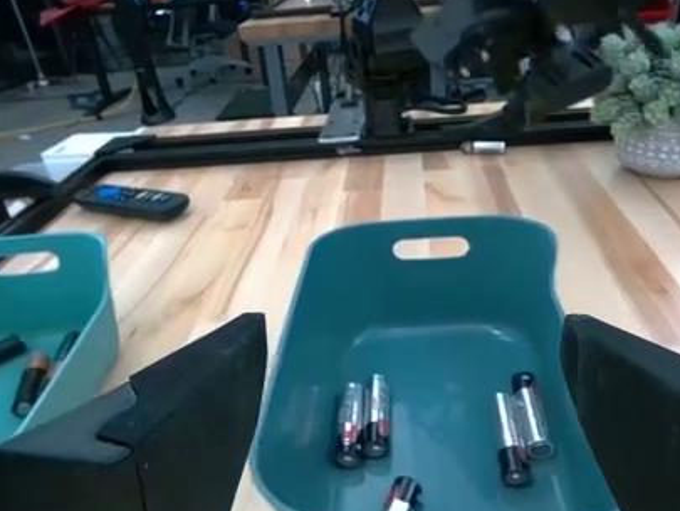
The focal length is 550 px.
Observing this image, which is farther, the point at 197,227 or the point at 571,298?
the point at 197,227

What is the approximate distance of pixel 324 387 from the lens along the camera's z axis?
31.5 centimetres

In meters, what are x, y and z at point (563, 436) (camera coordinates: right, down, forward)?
(0.111, 0.090, 0.265)

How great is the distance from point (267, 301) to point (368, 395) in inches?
5.60

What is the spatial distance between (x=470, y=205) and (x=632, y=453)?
0.459 meters

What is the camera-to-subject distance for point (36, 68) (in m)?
4.727

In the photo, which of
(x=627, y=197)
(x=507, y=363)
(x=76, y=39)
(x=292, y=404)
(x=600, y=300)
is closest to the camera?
(x=292, y=404)

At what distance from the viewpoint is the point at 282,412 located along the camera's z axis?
0.240 m

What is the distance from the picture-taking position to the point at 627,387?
0.269 ft

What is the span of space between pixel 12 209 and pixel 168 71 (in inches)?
171.87

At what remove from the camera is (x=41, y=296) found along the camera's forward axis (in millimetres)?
394

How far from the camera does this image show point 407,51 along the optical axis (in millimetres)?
590

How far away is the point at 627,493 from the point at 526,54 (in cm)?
39.0

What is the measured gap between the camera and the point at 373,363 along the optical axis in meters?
0.343

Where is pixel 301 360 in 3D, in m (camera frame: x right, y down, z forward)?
(-0.019, 0.053, 0.277)

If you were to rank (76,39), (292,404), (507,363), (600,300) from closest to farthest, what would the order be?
(292,404) → (507,363) → (600,300) → (76,39)

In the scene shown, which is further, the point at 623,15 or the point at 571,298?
the point at 571,298

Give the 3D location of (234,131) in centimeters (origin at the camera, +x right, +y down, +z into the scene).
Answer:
(-14.6, -17.2, 76.1)

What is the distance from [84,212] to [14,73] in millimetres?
5101

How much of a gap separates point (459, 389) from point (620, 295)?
15.3 centimetres

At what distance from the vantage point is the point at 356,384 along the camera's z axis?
328 millimetres

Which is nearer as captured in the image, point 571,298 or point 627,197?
point 571,298

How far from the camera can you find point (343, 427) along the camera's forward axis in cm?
29.1
